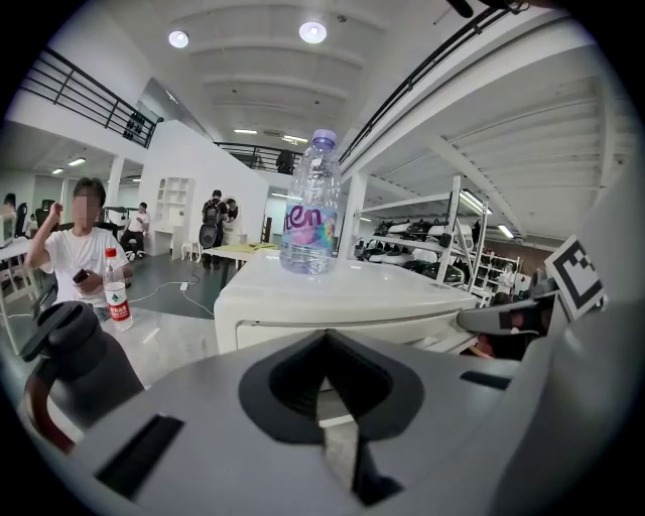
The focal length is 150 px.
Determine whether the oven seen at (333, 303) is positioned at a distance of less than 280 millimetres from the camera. yes
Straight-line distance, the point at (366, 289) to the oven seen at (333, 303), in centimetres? about 6.2 centimetres
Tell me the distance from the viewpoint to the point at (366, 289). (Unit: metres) about 0.172 metres
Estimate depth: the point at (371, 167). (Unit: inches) about 95.2 inches
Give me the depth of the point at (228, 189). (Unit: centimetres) about 287.8 centimetres
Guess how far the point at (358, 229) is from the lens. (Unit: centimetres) about 283.7 centimetres
